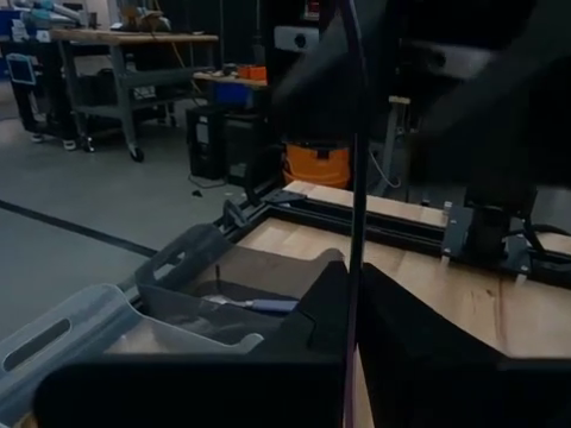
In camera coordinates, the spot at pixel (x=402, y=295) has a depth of 3.2 in.
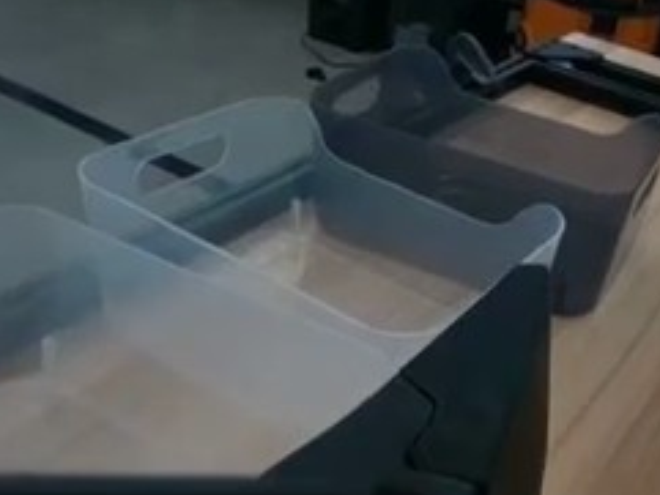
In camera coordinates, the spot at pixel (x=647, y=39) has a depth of 102.9 in.
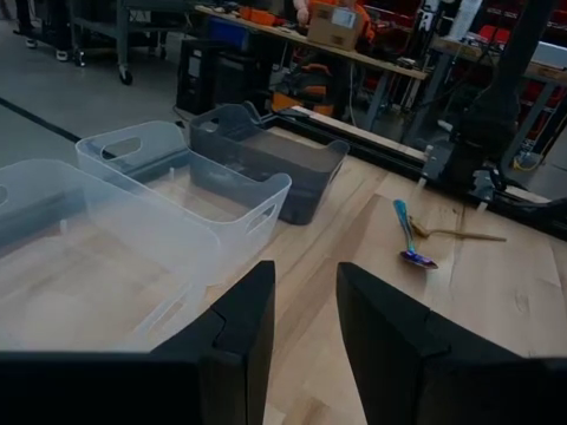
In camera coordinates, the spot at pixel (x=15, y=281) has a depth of 12.1 in.
